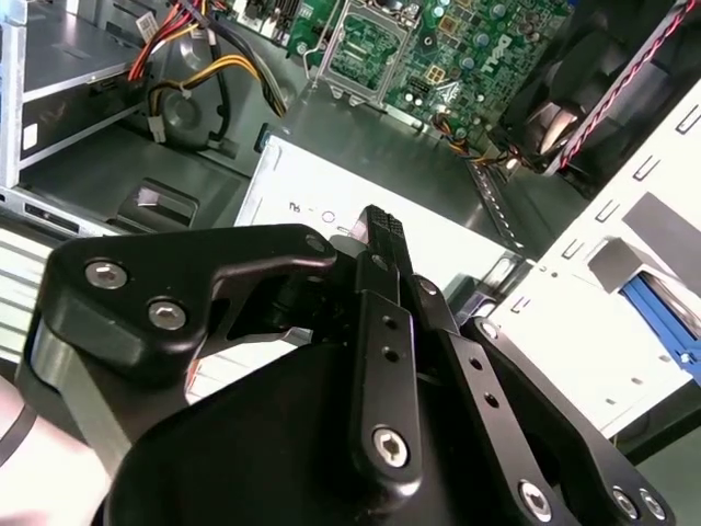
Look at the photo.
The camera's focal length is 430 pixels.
Pixel (66, 300) from pixel (52, 336), distance, in m?

About 0.009 m

Pixel (690, 199) from pixel (229, 146), distance, in m?

About 0.383 m

Pixel (351, 141) from pixel (607, 493), distance, in m?

About 0.198 m

please estimate depth for pixel (52, 336)
I need it in m.

About 0.070 m

I need to know: is pixel (351, 141) over 0.4 m from the camera?

No

I'd like to know which is nearer the camera: pixel (690, 199) or pixel (362, 357).

Pixel (362, 357)

Given 0.09 m, is pixel (66, 300) nearer the camera than that?

Yes

